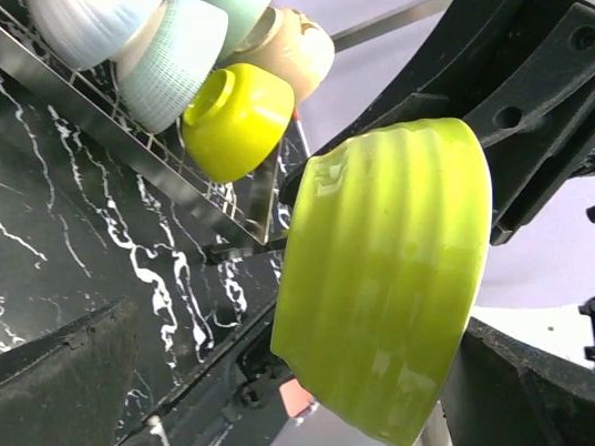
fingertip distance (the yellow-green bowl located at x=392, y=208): 5.0 cm
